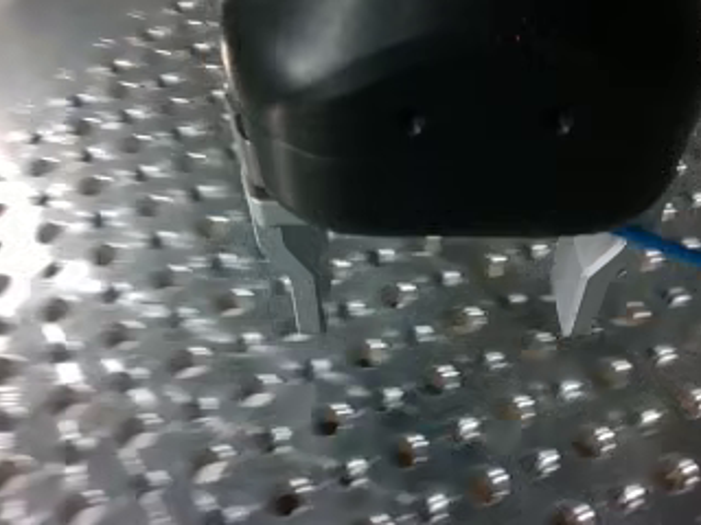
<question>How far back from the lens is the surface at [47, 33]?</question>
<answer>25.9cm</answer>
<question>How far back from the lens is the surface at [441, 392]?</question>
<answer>16.5cm</answer>
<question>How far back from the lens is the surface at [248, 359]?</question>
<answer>17.3cm</answer>
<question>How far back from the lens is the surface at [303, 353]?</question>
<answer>17.3cm</answer>
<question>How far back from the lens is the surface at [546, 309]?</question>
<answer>17.9cm</answer>
